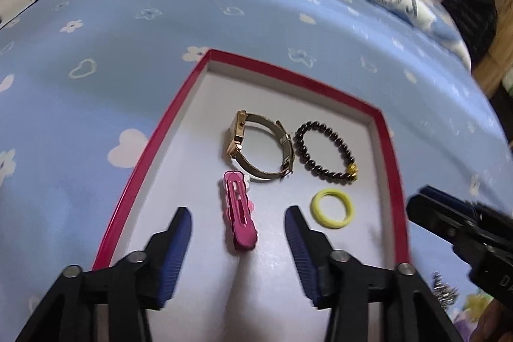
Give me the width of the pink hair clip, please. 0.018 metres.
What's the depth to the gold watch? 0.182 metres.
